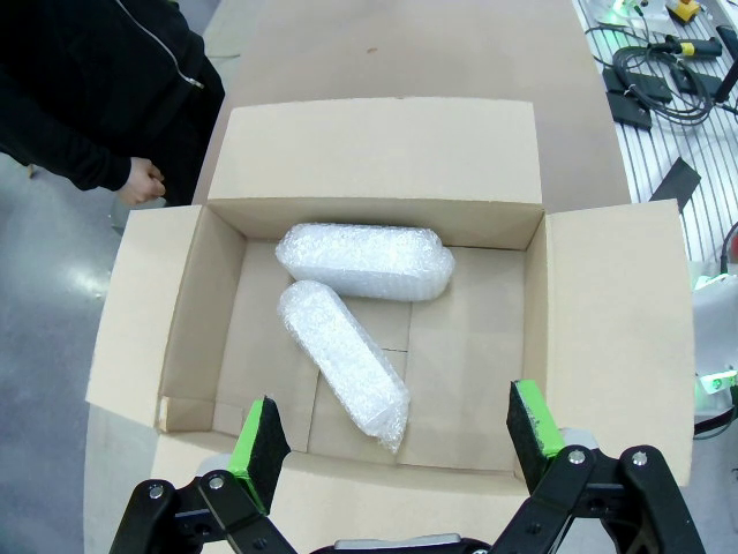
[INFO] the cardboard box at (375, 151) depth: 0.398 metres
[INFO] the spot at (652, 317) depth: 0.283 metres
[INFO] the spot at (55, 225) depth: 1.858 metres
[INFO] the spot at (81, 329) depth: 1.614 metres
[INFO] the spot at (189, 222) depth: 0.418 metres
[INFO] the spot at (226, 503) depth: 0.085 metres
